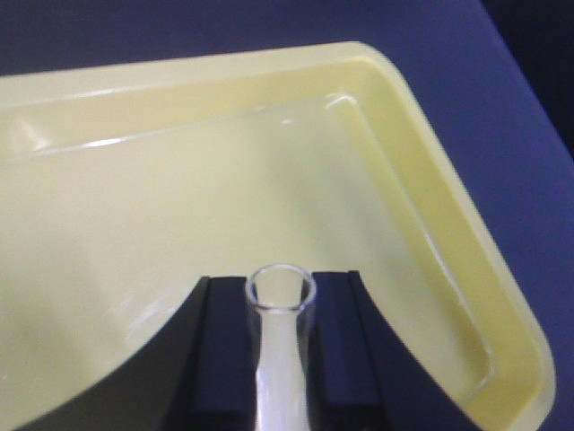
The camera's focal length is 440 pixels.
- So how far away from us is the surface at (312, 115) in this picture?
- Depth: 11.9 inches.
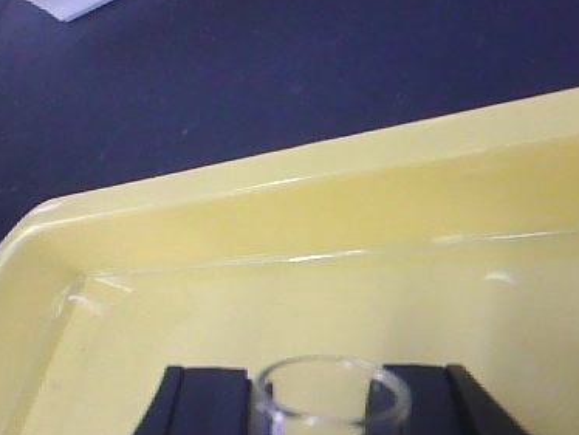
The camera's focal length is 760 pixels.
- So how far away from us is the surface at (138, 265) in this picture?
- Depth: 12.1 inches.
